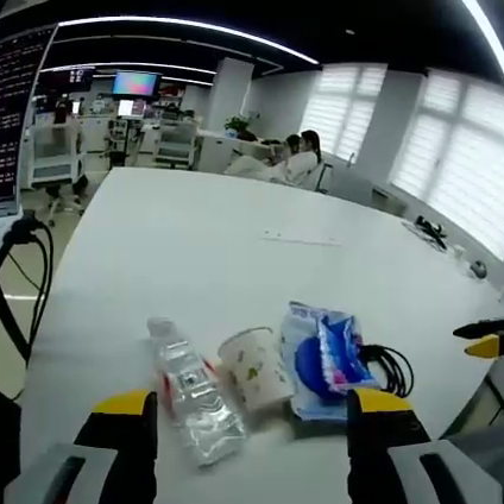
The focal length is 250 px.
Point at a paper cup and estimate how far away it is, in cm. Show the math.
Position in the image: (250, 356)
Opposite edges: (233, 377), (279, 360)
Span in the image = √((279 - 233)² + (377 - 360)²) = 49 px
Real span ≈ 5.1 cm
Depth = focal length · real span / span in the image = 250 · 5.1 / 49 = 26.0 cm
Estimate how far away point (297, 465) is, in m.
0.216
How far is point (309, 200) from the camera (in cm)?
109.8
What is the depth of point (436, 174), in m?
2.036
